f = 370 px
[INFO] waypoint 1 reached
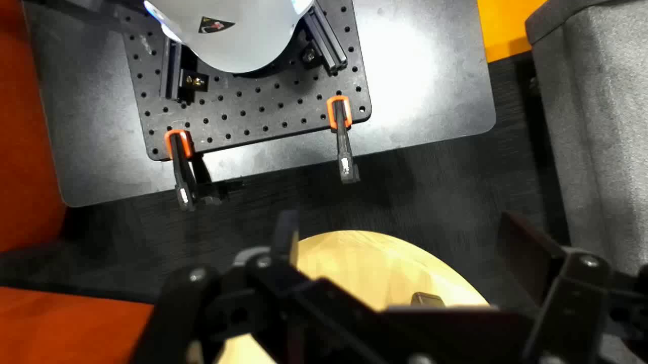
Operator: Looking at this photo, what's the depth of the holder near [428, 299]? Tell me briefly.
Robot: The holder near [428, 299] sits 706 mm from the camera.
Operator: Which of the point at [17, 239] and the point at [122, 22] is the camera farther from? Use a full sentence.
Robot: From the camera's viewpoint, the farther of the point at [17, 239] and the point at [122, 22] is the point at [17, 239].
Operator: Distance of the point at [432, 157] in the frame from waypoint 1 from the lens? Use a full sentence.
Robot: The distance between the lens and the point at [432, 157] in the frame from waypoint 1 is 1309 mm.
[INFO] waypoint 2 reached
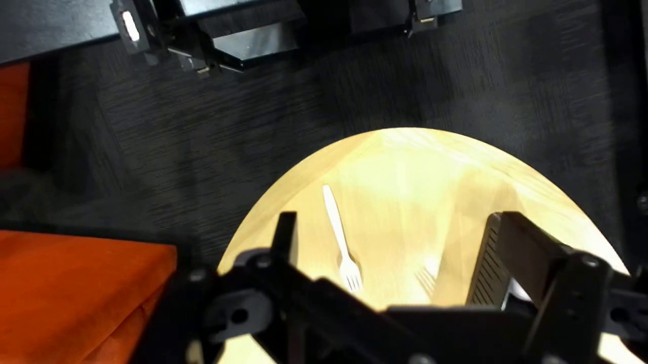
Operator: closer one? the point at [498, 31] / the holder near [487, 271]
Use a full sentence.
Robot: The nearer to the camera, of the point at [498, 31] and the holder near [487, 271], is the holder near [487, 271].
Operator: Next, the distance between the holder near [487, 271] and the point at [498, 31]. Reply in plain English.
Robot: Straight-line distance, the holder near [487, 271] to the point at [498, 31]: 795 mm.
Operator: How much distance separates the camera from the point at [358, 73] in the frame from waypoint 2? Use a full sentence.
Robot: Along the camera's viewing axis, the point at [358, 73] in the frame from waypoint 2 is 1072 mm out.
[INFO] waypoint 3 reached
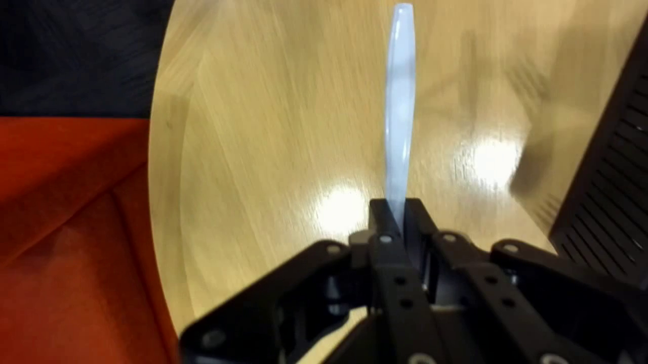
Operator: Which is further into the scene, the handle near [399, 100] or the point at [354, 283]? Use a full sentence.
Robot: Between the point at [354, 283] and the handle near [399, 100], the one that lies farther from the camera is the handle near [399, 100].
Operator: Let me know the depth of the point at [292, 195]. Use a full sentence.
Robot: The z-distance from the camera to the point at [292, 195] is 339 mm.
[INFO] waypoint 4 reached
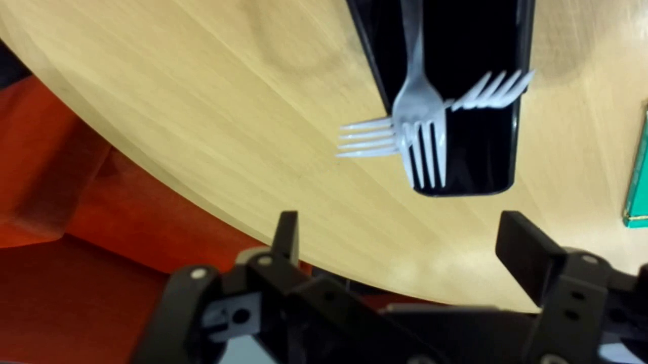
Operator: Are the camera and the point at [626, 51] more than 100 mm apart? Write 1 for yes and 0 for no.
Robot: 1
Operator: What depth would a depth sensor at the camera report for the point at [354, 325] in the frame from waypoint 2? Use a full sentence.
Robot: In camera coordinates, the point at [354, 325] in the frame from waypoint 2 has a depth of 82 mm.
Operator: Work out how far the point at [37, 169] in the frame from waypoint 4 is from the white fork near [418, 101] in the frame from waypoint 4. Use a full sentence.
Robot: The point at [37, 169] in the frame from waypoint 4 and the white fork near [418, 101] in the frame from waypoint 4 sit about 653 mm from each other.
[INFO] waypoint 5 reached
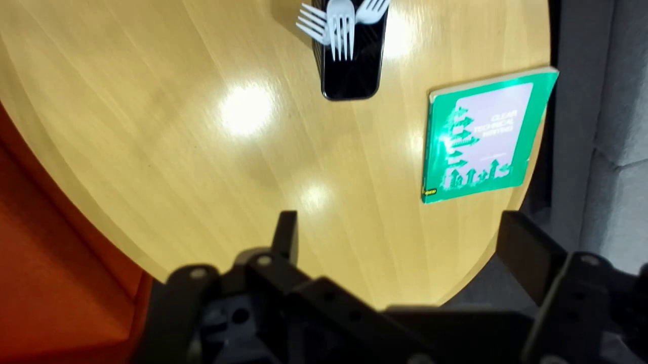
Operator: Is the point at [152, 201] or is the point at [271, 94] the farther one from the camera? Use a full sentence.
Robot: Of the pair the point at [152, 201] and the point at [271, 94], the one farther out is the point at [152, 201].
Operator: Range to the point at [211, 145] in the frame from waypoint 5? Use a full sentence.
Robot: Looking through the camera, the point at [211, 145] in the frame from waypoint 5 is about 541 mm away.
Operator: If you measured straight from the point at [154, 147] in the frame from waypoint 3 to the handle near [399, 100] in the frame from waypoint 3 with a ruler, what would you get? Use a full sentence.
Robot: Measured point to point, the point at [154, 147] in the frame from waypoint 3 and the handle near [399, 100] in the frame from waypoint 3 are 257 mm apart.
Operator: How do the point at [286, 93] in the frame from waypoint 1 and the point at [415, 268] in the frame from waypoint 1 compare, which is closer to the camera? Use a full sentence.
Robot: Comparing how far the point at [286, 93] in the frame from waypoint 1 and the point at [415, 268] in the frame from waypoint 1 are from the camera, the nearer is the point at [286, 93] in the frame from waypoint 1.
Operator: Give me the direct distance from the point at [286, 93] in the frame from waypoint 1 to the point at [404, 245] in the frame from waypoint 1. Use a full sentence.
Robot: A string stretched from the point at [286, 93] in the frame from waypoint 1 to the point at [404, 245] in the frame from waypoint 1 would measure 406 mm.
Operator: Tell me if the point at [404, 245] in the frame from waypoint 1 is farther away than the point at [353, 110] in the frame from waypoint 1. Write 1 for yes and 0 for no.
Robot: 1
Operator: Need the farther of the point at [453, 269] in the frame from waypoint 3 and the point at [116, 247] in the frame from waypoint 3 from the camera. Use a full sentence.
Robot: Out of the point at [453, 269] in the frame from waypoint 3 and the point at [116, 247] in the frame from waypoint 3, the one further from the camera is the point at [116, 247] in the frame from waypoint 3.
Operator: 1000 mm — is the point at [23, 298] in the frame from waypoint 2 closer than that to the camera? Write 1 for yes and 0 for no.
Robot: 1
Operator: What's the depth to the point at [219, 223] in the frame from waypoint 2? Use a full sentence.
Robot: Measured from the camera, the point at [219, 223] in the frame from waypoint 2 is 1136 mm away.
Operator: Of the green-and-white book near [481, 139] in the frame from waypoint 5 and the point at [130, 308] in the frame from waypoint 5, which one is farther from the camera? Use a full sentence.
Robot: From the camera's viewpoint, the farther of the point at [130, 308] in the frame from waypoint 5 and the green-and-white book near [481, 139] in the frame from waypoint 5 is the point at [130, 308] in the frame from waypoint 5.
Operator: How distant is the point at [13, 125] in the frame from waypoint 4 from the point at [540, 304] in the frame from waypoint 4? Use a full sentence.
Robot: The distance separating the point at [540, 304] in the frame from waypoint 4 and the point at [13, 125] in the frame from waypoint 4 is roughly 877 mm.
